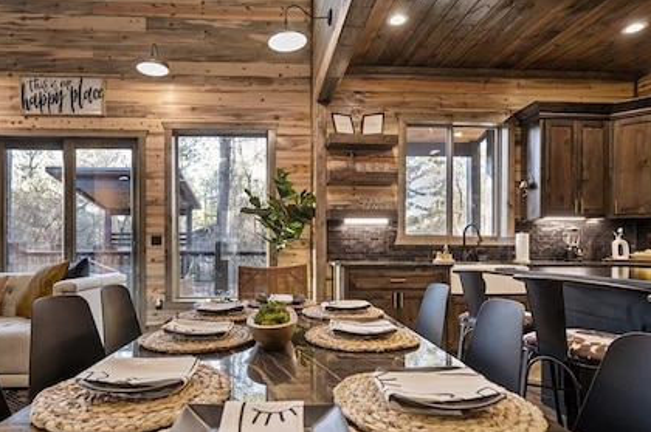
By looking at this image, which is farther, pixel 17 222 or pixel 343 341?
pixel 17 222

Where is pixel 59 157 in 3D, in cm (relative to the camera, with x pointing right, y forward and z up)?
(-287, 447, 63)

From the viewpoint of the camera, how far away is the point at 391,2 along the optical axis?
9.48 ft

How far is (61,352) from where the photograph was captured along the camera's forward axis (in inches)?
50.5

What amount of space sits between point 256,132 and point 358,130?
3.59ft

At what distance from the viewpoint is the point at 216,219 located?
4656 mm

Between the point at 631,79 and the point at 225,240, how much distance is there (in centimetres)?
478

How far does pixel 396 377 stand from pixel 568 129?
14.4 ft

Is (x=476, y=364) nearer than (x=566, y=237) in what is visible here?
Yes

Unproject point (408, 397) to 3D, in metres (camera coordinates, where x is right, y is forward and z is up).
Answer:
(0.15, 0.79, -0.34)

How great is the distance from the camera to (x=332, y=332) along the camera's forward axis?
149cm

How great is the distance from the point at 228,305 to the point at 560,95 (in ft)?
15.1

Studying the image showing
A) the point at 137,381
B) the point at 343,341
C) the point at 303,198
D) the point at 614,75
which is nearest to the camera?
the point at 137,381

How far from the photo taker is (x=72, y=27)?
436 cm

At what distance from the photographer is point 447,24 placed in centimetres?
391

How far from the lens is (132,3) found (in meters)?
4.42

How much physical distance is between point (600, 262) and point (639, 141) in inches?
47.8

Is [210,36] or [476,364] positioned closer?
[476,364]

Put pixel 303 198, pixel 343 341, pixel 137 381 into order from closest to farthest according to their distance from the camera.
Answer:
pixel 137 381, pixel 343 341, pixel 303 198

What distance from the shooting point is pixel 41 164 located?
445cm

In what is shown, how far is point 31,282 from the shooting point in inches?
124

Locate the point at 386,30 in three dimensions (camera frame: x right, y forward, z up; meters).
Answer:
(0.51, 3.98, 1.62)

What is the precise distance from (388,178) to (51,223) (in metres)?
3.63
